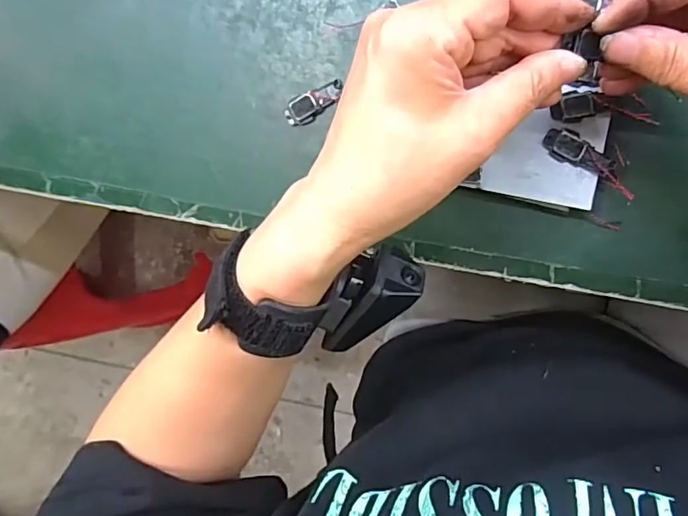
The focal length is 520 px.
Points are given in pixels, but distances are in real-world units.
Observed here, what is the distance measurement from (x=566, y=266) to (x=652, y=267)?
4.8 cm

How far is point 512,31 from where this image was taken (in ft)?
0.640

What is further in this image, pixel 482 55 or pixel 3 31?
pixel 3 31

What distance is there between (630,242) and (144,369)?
272 mm

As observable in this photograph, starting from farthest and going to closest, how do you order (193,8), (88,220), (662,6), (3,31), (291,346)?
(88,220), (3,31), (193,8), (291,346), (662,6)

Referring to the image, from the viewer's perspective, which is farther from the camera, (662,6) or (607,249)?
(607,249)

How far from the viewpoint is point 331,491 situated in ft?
0.895

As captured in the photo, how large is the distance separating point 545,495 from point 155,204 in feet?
0.945

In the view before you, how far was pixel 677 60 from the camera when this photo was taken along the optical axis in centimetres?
17.6

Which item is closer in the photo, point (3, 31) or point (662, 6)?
point (662, 6)

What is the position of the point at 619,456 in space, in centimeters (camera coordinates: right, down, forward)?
(14.4, 10.3, 26.1)

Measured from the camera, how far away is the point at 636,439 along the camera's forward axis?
0.273 m

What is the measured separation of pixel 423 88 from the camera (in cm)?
18.2

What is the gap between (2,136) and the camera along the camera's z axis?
0.395 m

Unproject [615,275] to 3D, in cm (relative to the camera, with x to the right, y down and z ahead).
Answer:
(15.9, 1.0, 28.2)

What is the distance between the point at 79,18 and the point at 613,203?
0.358 meters

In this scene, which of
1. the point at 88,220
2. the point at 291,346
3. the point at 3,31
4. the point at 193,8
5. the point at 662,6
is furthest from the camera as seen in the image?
the point at 88,220

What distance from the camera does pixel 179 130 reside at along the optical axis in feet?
1.160

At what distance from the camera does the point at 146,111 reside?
36.0 cm

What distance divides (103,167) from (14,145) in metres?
0.066

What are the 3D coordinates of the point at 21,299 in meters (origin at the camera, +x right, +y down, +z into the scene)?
(-0.369, 0.041, 0.718)

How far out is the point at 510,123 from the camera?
0.194 m

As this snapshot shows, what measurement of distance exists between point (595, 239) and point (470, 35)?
16.1 centimetres
